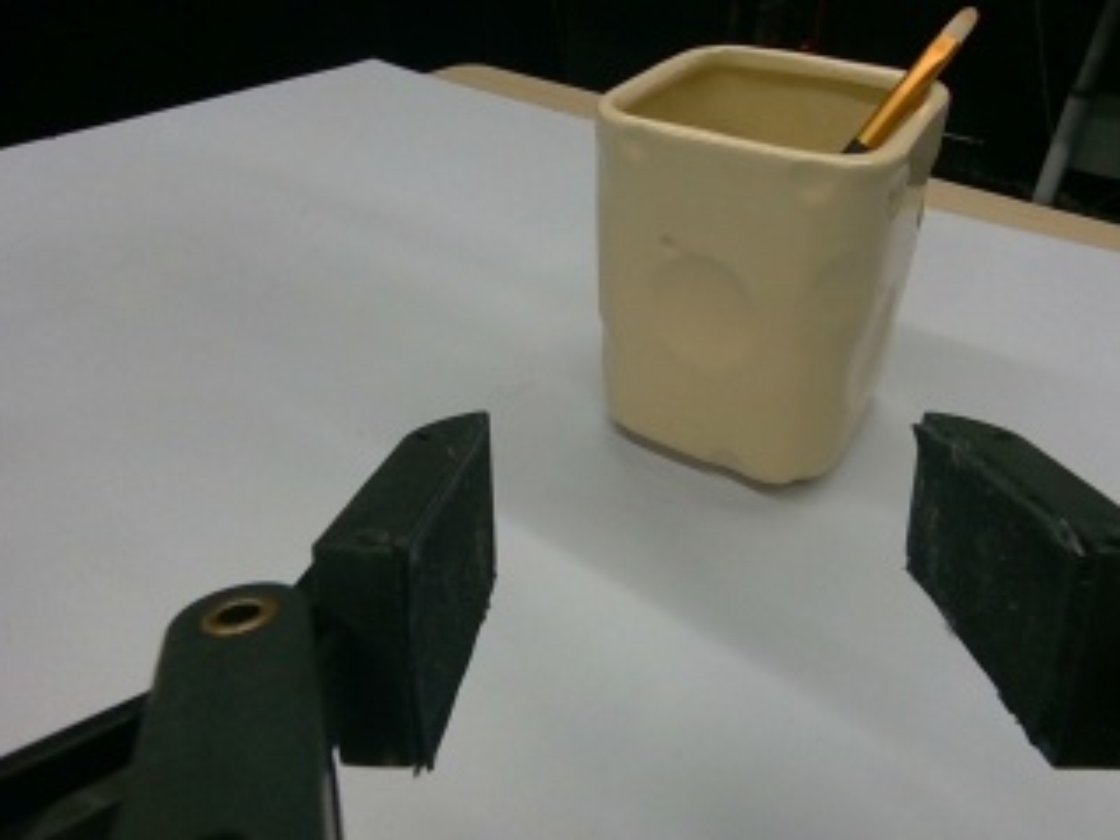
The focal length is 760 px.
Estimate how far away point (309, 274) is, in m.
0.347
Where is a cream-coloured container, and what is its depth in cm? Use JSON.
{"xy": [757, 222], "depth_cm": 18.5}
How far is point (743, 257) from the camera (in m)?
0.192
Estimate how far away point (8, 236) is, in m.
0.373
